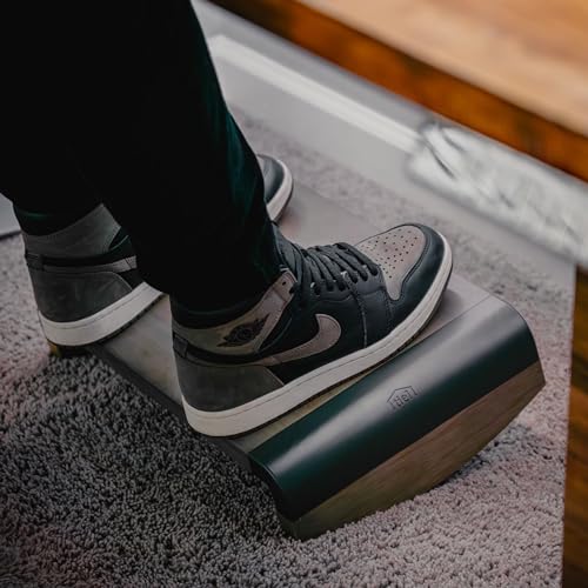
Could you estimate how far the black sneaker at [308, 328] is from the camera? 1.45 metres
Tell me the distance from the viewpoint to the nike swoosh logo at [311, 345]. 1.46 metres
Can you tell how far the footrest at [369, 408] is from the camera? 1.47 metres
